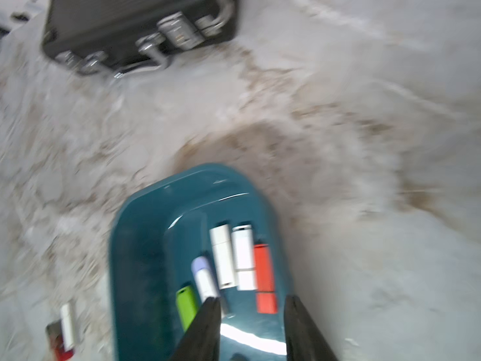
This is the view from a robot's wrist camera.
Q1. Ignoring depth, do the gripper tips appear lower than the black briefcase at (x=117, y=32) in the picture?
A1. yes

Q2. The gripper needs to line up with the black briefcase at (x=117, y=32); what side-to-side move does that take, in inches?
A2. left by 6.1

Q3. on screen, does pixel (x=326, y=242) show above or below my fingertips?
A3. above

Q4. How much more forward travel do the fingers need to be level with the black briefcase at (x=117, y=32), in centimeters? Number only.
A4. 22.8

